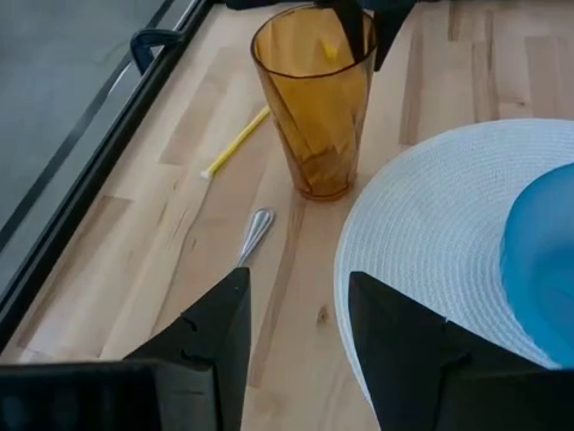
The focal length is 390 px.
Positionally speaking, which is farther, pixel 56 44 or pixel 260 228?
pixel 56 44

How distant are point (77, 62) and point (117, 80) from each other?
1.274ft

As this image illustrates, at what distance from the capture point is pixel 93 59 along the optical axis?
7.030 feet

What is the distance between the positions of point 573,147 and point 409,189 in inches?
6.38

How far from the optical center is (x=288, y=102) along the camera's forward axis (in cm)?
27.8

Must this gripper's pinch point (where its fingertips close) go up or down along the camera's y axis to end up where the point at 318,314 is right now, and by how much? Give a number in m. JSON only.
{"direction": "down", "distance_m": 0.062}

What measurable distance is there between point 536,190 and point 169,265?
313 mm

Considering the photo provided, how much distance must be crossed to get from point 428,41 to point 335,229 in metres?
0.302

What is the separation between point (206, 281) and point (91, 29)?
258.2 centimetres

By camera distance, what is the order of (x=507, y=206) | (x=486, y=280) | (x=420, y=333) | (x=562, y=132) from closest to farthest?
(x=420, y=333) → (x=486, y=280) → (x=507, y=206) → (x=562, y=132)

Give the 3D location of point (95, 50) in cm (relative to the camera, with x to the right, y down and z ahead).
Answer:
(-111.4, -95.4, 218.7)

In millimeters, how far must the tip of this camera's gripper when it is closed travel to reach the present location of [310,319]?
223

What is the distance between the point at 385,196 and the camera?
1.235ft

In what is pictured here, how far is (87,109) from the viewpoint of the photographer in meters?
1.903

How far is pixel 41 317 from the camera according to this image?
0.351 meters

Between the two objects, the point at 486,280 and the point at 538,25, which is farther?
the point at 538,25

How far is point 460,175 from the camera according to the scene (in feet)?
1.249

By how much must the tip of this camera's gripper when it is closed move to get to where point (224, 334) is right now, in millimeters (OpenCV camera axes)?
(-16, 1, -42)

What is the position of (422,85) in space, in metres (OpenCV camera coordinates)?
(0.157, -0.151, 0.459)

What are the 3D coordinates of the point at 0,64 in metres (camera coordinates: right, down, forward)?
(-1.753, -0.926, 2.271)

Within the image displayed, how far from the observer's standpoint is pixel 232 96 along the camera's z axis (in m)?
0.493

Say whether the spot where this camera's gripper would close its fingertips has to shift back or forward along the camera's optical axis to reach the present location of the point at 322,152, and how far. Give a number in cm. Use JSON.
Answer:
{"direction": "forward", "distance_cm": 21.3}

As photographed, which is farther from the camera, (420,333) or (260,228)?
(260,228)

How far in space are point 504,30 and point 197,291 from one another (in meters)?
0.483

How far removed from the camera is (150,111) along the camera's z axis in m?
0.498

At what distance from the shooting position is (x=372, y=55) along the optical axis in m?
0.271

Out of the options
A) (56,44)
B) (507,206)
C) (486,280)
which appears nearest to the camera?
(486,280)
